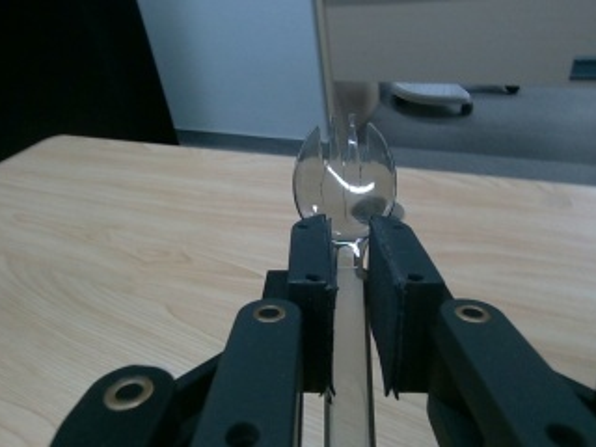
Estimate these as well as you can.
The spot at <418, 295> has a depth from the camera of 75 mm.
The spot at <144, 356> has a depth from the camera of 273 mm.
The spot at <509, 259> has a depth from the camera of 291 mm.
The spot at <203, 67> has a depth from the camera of 1696 mm.
